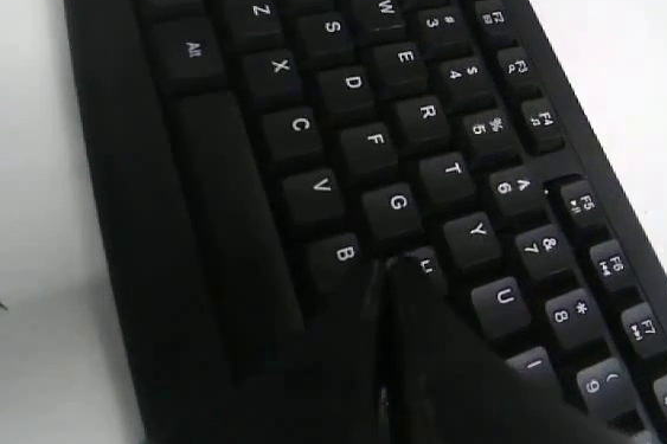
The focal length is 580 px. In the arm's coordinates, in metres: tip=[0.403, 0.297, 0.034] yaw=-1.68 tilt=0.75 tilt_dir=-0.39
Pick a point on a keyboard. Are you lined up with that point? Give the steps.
Keyboard: pixel (354, 84)
Spot straight below the gripper: (354, 339)
Gap right in the picture ≈ -0.002 m
Gap up in the picture ≈ 0.071 m
Picture right, in the arm's axes = (cos(yaw), sin(yaw)) = (cos(-1.68), sin(-1.68)) = (-0.109, -0.994)
Picture up, in the arm's axes = (-sin(yaw), cos(yaw)) = (0.994, -0.109)
Move = gap right × picture right + gap up × picture up = -0.002 × (-0.109, -0.994) + 0.071 × (0.994, -0.109) = (0.071, -0.006) m
Goal = tip + move = (0.403, 0.297) + (0.071, -0.006) = (0.474, 0.291) m
Distance to move = √(0.071² + (-0.006)²) = 0.071 m
Lined up (within 0.02 m)? 0.071 ≥ 0.02, so no
